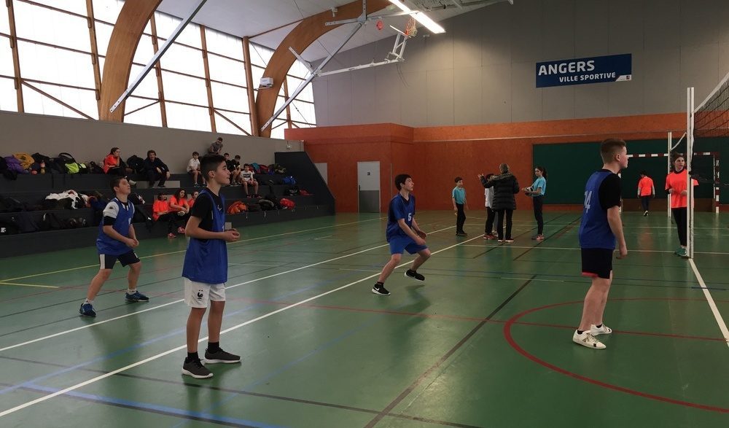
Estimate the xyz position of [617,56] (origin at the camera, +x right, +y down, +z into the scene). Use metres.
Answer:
(10.25, -6.39, 22.58)

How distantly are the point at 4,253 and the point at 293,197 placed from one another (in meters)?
13.1

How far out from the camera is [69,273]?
1021 cm

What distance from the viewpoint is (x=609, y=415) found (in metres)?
3.58

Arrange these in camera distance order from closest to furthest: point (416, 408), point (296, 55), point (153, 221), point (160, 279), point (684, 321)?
point (416, 408)
point (684, 321)
point (160, 279)
point (153, 221)
point (296, 55)

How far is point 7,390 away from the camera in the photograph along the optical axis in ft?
14.2

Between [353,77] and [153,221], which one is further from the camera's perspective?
[353,77]

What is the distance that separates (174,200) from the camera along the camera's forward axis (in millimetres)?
17531

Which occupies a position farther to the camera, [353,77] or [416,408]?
[353,77]

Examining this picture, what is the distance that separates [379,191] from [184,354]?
891 inches

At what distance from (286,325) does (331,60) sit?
27423 mm

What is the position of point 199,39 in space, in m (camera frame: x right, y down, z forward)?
(-7.60, -8.02, 25.61)

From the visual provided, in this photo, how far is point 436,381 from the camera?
4.29m

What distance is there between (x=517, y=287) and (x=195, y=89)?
21038 mm

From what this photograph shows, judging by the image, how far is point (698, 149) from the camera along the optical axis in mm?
21281

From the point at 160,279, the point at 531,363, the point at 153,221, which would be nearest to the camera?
the point at 531,363

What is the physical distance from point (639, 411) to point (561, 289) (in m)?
4.19

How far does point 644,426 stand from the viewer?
3.43 m

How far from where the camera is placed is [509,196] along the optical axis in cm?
1334

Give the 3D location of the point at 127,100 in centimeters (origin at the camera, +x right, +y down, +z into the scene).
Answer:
(-944, -454, 2220)

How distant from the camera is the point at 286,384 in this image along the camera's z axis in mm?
4316

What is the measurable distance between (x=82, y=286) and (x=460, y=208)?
33.1 ft
